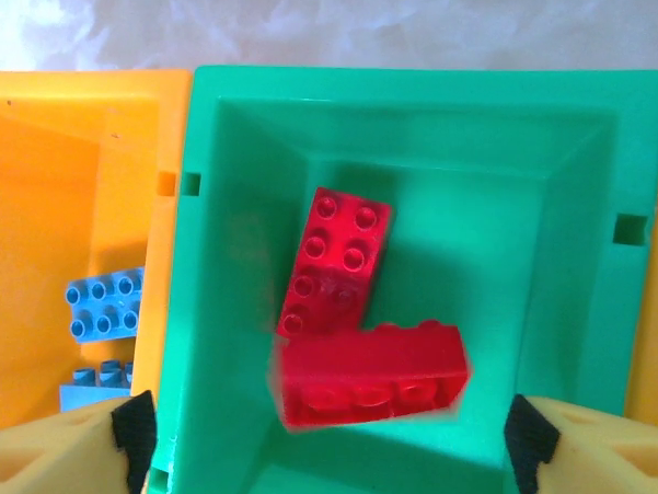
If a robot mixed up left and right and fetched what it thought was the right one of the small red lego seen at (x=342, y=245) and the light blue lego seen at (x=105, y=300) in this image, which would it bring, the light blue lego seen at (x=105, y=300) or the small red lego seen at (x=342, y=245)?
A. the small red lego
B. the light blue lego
B. the light blue lego
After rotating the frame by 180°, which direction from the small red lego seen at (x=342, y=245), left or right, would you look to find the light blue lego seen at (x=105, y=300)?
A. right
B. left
A. right
